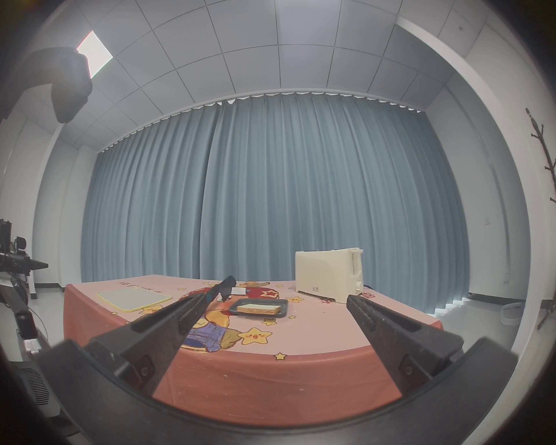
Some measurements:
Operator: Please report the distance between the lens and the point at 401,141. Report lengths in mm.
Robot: The distance between the lens and the point at 401,141 is 1405 millimetres.
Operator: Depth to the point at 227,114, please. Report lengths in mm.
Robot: From the lens, the point at 227,114 is about 1578 millimetres away.
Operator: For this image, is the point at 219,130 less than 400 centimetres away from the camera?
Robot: Yes
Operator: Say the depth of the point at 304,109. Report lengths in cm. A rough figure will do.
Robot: The point at 304,109 has a depth from the camera of 153 centimetres.
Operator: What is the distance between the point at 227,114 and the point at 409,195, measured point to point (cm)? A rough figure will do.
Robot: The 3D distance between the point at 227,114 and the point at 409,195 comes to 234 centimetres.
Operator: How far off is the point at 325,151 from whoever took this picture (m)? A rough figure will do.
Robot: The distance between the lens and the point at 325,151 is 1.41 metres.
